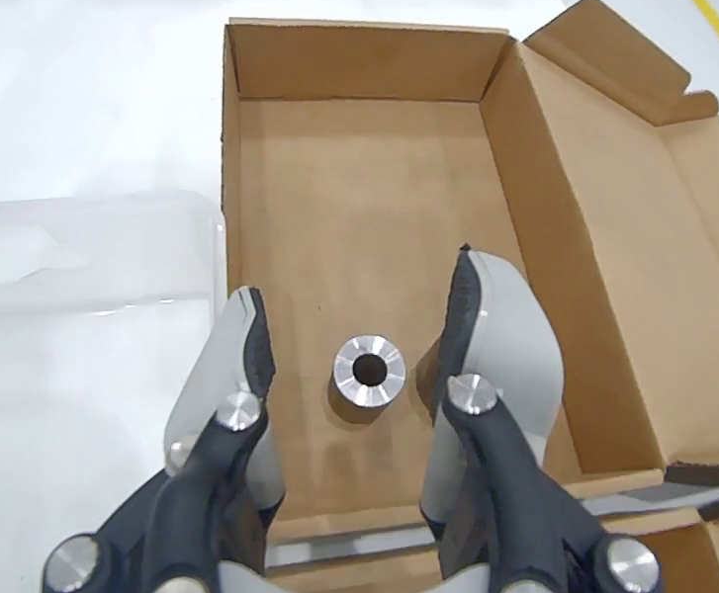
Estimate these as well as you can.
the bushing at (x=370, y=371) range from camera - 256 millimetres
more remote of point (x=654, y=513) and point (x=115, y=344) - point (x=115, y=344)
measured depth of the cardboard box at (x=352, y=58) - 353 millimetres
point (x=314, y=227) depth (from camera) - 336 millimetres
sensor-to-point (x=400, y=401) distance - 293 millimetres
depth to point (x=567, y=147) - 313 millimetres
